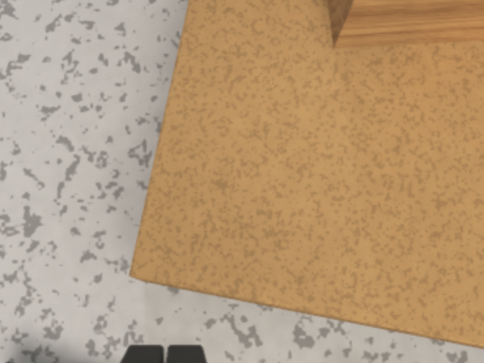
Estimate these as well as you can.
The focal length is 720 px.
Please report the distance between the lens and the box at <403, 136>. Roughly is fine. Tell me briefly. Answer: I'd say 9 inches.
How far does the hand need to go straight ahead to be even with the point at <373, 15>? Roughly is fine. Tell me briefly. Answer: 4 inches along the approach axis.
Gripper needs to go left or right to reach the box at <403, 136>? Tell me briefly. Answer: right
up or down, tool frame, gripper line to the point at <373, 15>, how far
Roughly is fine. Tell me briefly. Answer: Should be 2 inches up.
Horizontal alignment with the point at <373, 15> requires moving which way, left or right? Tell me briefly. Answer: Right!
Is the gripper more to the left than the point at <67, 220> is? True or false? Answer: false
